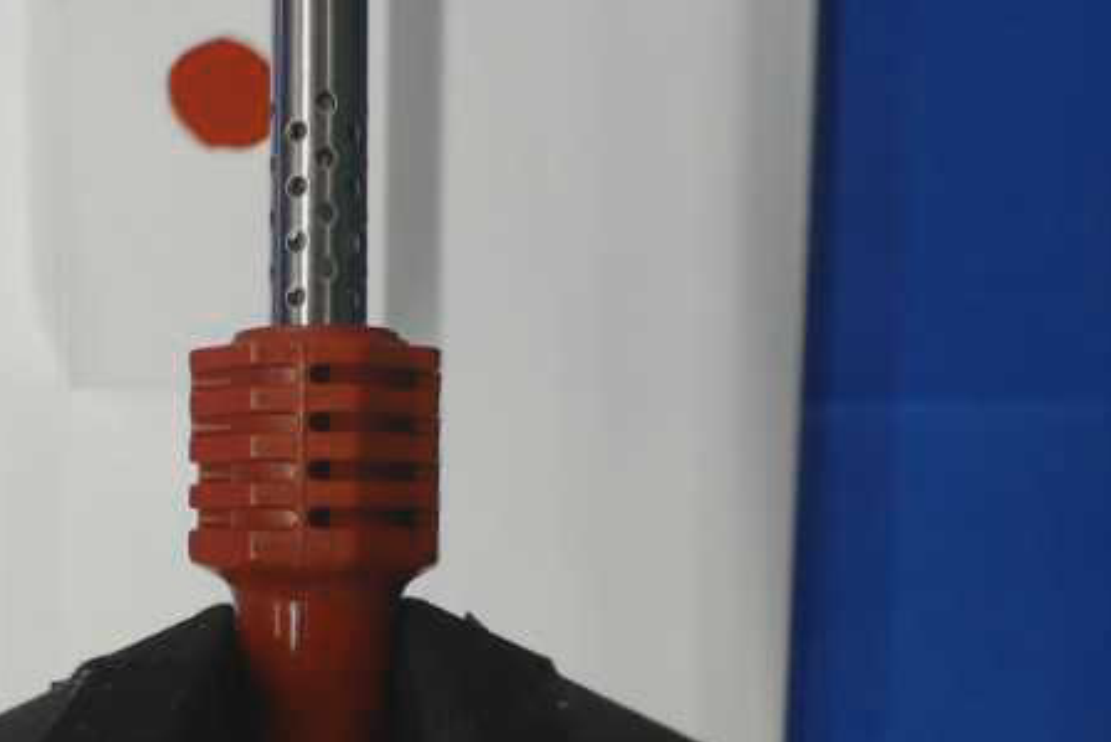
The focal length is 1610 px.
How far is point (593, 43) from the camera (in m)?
0.302
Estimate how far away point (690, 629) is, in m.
0.324
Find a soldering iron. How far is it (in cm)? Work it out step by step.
Pixel: (313, 629)
Edges: (189, 536), (435, 536)
Apparent size = 435 - 189 = 246 px
Physical size ≈ 2.3 cm
Depth = focal length × physical size / apparent size = 1610 × 2.3 / 246 = 15.1 cm
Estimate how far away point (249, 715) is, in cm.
15.2
